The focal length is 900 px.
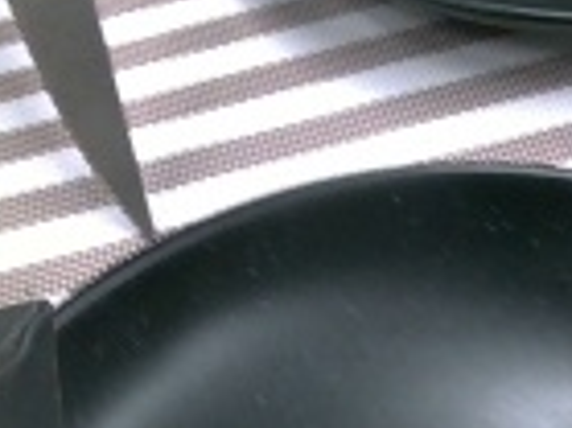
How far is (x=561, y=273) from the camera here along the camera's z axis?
17.0cm

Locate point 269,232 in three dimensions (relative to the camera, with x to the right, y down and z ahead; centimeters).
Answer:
(-0.3, 0.4, 17.3)

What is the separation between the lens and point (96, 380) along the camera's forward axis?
6.50 inches

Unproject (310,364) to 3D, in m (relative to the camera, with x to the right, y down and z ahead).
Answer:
(0.005, 0.029, 0.171)

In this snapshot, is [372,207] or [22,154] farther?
[22,154]

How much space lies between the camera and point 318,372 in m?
0.171

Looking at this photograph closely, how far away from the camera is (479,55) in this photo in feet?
0.795

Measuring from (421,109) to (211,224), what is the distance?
0.273 feet

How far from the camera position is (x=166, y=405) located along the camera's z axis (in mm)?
167

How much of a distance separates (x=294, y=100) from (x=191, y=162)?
0.032 meters

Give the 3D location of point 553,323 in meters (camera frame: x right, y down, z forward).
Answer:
(0.051, 0.021, 0.169)

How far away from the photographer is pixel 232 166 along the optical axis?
0.750ft

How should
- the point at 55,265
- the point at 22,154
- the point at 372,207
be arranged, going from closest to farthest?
1. the point at 372,207
2. the point at 55,265
3. the point at 22,154

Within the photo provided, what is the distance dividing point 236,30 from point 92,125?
0.229ft

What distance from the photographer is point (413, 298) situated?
17.3 cm

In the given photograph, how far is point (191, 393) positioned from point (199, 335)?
11 mm

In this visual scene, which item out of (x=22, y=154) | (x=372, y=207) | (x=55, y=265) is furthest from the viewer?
(x=22, y=154)

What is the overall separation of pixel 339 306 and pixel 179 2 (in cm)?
13.0

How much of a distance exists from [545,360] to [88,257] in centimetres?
11.0

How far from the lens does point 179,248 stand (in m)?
0.171

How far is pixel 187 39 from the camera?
0.258 m
